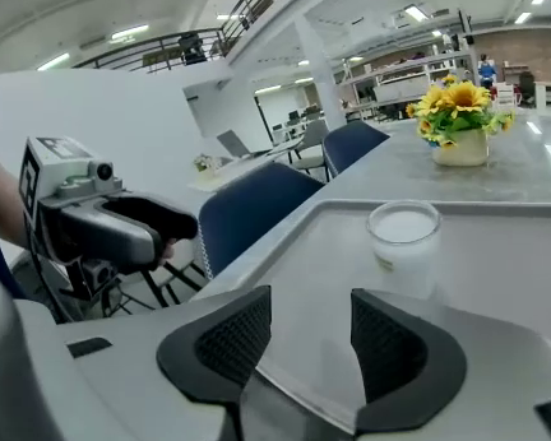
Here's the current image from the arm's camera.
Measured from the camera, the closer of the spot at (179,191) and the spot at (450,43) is the spot at (450,43).
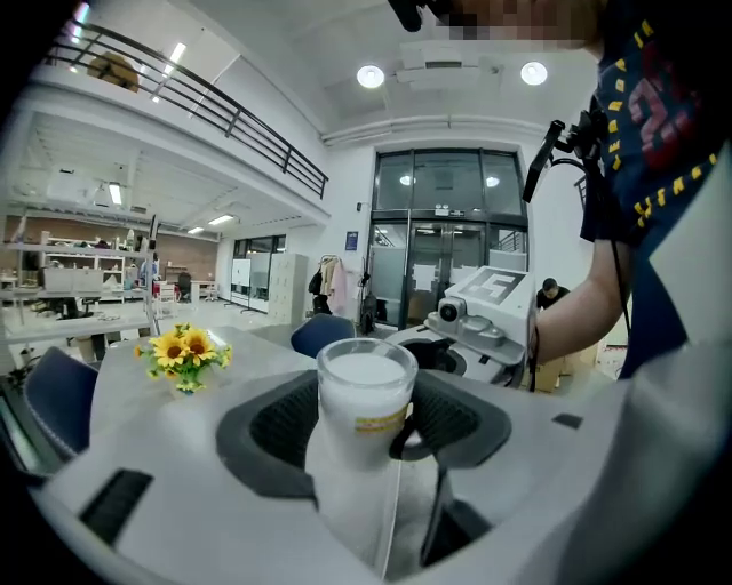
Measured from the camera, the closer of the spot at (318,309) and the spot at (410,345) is the spot at (410,345).
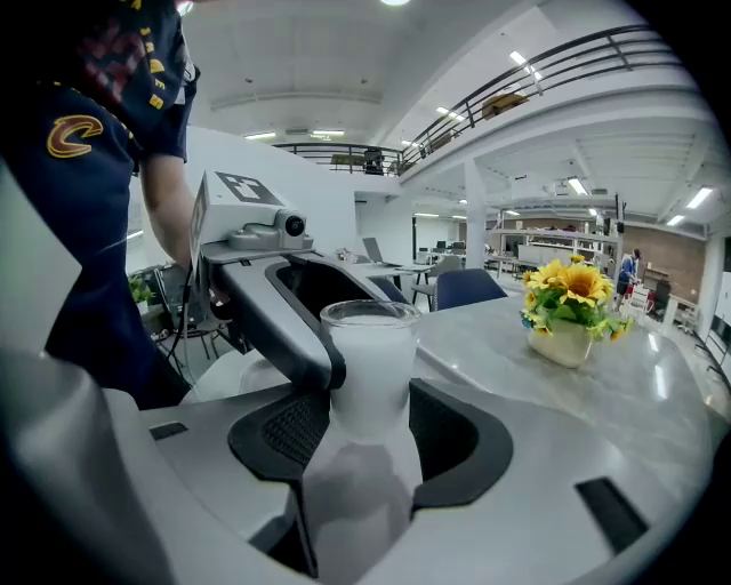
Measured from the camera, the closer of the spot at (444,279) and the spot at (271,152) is the spot at (444,279).
